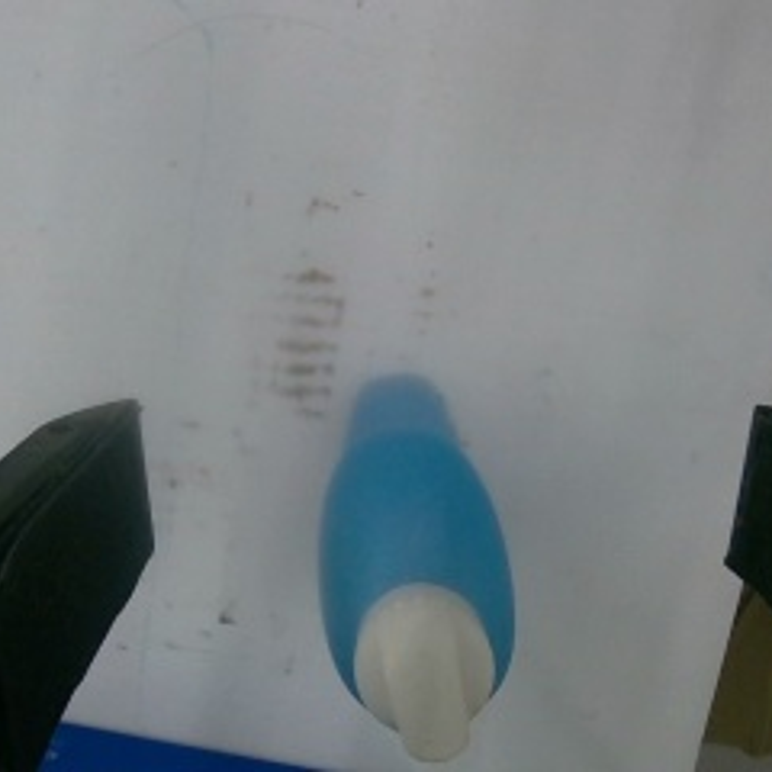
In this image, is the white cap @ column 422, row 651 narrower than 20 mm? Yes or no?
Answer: no
